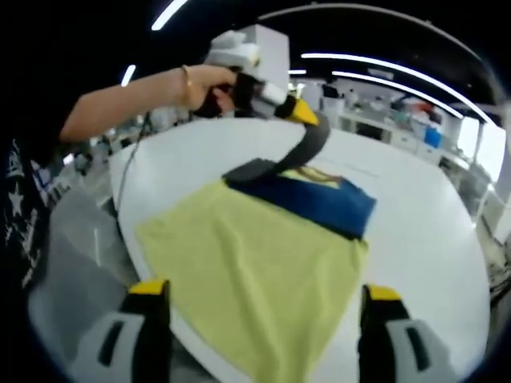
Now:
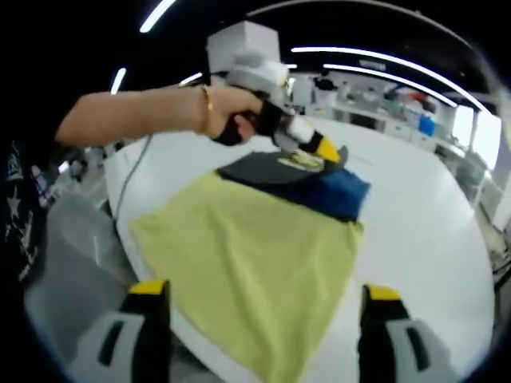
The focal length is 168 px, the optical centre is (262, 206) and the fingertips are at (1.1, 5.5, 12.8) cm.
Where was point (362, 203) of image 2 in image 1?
[368, 220]
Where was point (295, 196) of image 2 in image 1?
[301, 210]
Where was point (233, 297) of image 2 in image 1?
[237, 306]
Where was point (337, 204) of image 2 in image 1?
[343, 221]
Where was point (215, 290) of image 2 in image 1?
[218, 299]
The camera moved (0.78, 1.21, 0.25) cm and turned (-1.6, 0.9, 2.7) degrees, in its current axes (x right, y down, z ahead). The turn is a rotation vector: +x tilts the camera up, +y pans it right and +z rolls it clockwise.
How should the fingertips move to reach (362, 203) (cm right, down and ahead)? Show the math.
In image 1: (368, 220)
Lens distortion: too large to triangulate
Estimated depth ≈ 26.5 cm
Right of the camera ≈ 18.1 cm
Down from the camera ≈ -0.6 cm
From the fingertips = (right, down, depth) − fingertips = (18.1, -0.6, 26.5) − (1.1, 5.5, 12.8) = (17.0, -6.1, 13.7) cm
Between the fingers? no
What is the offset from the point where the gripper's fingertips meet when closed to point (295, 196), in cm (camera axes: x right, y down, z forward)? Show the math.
In image 1: (301, 210)
Lens distortion: small
Corrected for the turn = (301, 210) rotated by (1.6, -0.9, -2.7) degrees = (298, 204)
Disparity in y = 204 − 196 = 8 px, too small to triangulate
Estimated depth ≈ 29.7 cm
Right of the camera = (x − centre x) × depth / focal length = (295 − 262) × 29.7 / 168 = 5.8 cm
Down from the camera = (y − centre y) × depth / focal length = (196 − 206) × 29.7 / 168 = -1.8 cm
From the fingertips = (right, down, depth) − fingertips = (5.8, -1.8, 29.7) − (1.1, 5.5, 12.8) = (4.7, -7.3, 16.9) cm
Between the fingers? no
